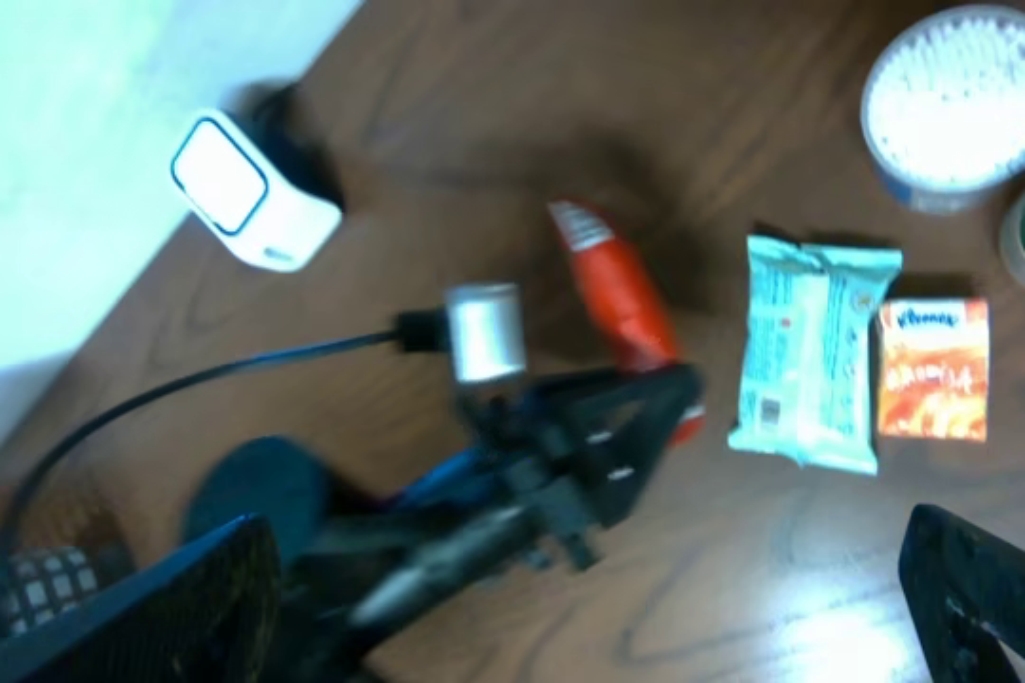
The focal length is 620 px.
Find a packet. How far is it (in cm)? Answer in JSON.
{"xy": [819, 285], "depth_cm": 35.3}
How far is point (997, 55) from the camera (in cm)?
26.8
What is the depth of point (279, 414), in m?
0.600
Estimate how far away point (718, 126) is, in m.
0.404
